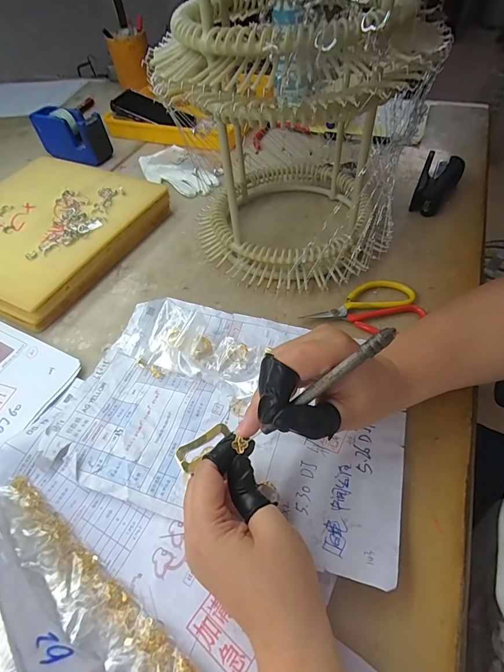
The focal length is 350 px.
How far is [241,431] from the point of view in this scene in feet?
0.783

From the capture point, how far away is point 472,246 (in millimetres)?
426

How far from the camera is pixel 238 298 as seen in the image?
1.337 feet

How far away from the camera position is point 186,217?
0.510 meters

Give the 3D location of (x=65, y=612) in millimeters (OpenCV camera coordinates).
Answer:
(-118, 175, 222)

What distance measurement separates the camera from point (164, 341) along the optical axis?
35.1 centimetres

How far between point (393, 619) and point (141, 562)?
17.3 cm

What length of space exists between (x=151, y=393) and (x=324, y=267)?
23.7 cm

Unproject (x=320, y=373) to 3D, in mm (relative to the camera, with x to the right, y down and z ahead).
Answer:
(42, 23, 216)

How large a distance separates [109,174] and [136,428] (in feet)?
1.306

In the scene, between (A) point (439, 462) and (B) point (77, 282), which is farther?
(B) point (77, 282)

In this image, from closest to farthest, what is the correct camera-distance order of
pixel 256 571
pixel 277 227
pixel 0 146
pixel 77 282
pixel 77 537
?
pixel 256 571 → pixel 77 537 → pixel 77 282 → pixel 277 227 → pixel 0 146

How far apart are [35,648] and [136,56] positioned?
953mm

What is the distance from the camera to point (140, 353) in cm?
34.9

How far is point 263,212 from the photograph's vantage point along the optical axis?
0.509 metres

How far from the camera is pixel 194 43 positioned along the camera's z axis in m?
0.272

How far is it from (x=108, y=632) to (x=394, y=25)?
456 millimetres

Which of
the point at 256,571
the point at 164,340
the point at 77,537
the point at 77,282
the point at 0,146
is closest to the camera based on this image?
the point at 256,571

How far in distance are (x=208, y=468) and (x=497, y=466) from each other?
1.575ft

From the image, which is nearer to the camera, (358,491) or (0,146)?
(358,491)

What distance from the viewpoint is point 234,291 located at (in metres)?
0.411

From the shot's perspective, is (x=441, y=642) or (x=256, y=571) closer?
(x=256, y=571)

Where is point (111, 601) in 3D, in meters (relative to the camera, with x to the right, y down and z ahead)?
(-0.093, 0.176, 0.234)
